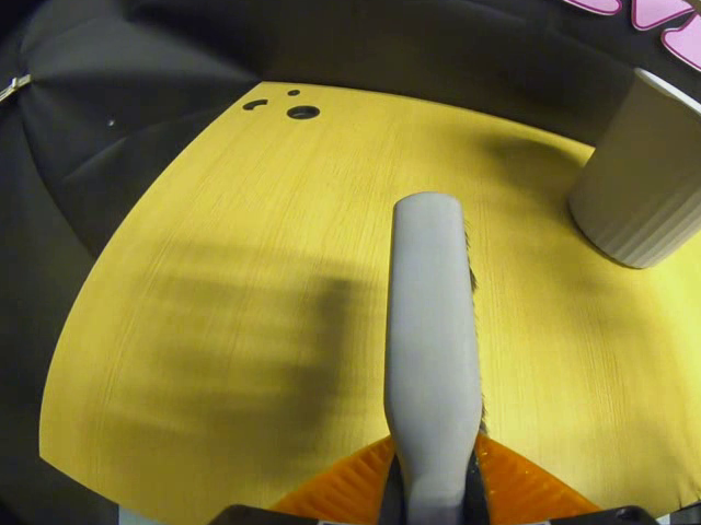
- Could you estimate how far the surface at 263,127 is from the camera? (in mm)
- about 475 mm
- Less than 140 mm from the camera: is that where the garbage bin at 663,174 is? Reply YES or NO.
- NO
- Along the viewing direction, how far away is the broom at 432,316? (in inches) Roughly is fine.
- about 5 in
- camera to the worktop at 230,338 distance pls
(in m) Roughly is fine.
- about 0.27 m
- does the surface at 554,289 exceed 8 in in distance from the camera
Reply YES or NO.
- YES
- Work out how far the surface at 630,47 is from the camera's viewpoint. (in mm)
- about 317 mm
